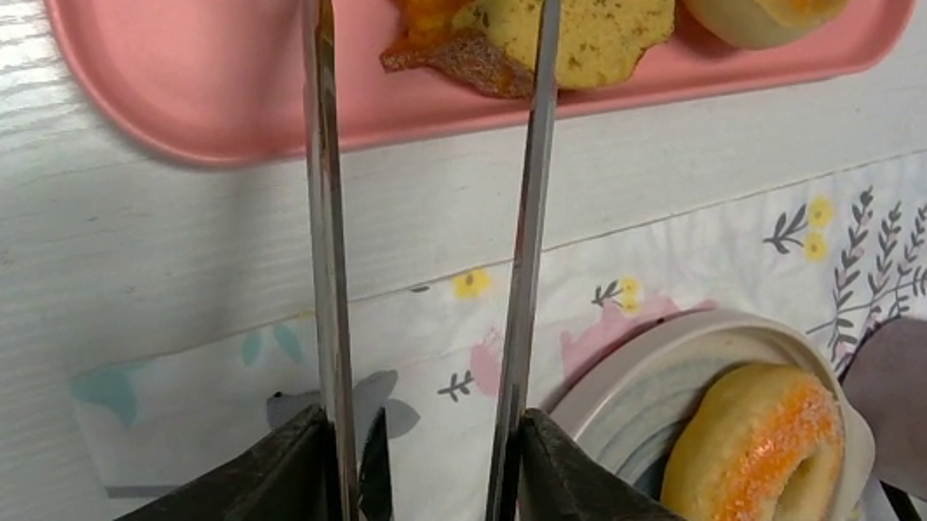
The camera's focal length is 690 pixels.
Relative to where the tray located at (x=173, y=13) is, is the sugary donut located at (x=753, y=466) farther from the lens or closer to it? Answer: Farther
Would a person carrying the sugary donut over to the tray located at (x=173, y=13) have to move it toward the right or the left side of the photo? Answer: Left
The tray located at (x=173, y=13) remains still. In the picture, must the sugary donut travel down or up to get to it? Answer: Up
